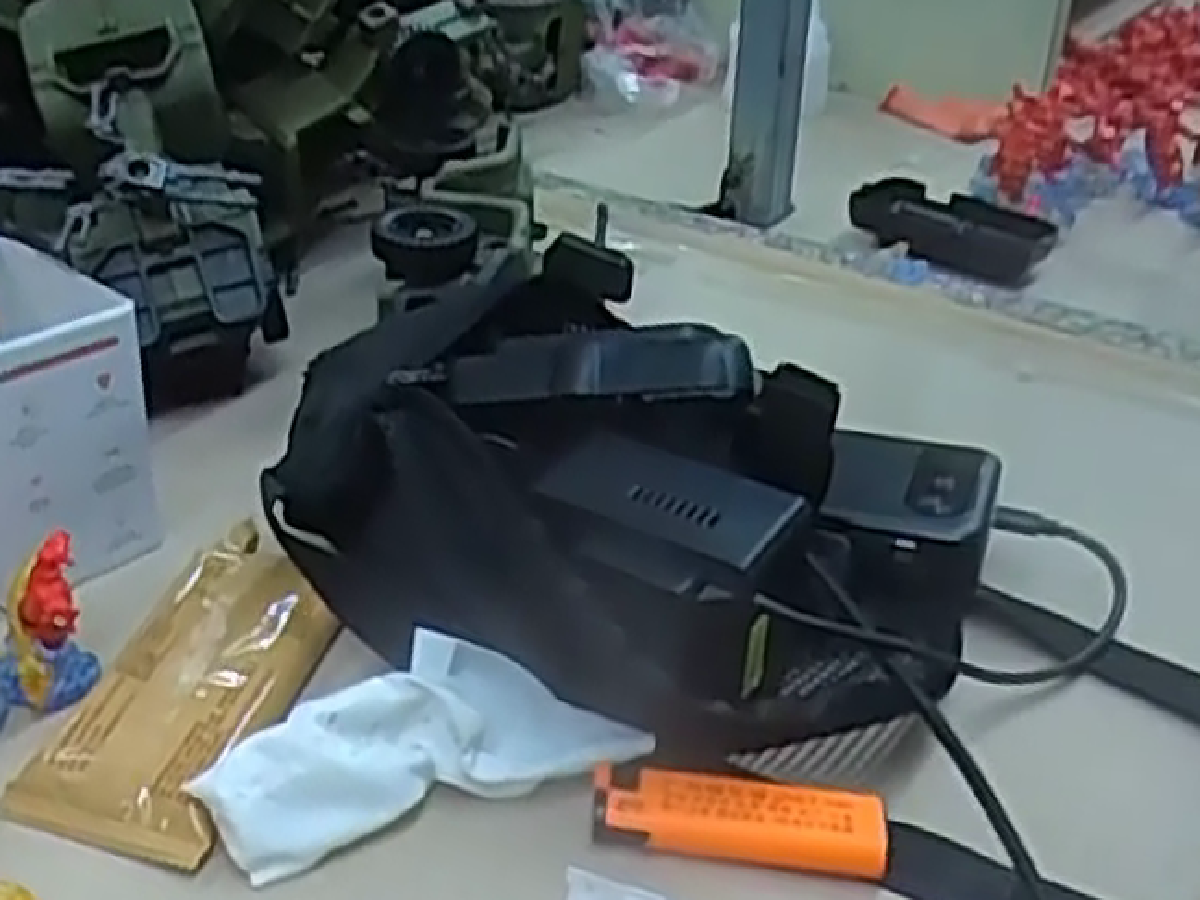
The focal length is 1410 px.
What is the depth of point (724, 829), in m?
0.38
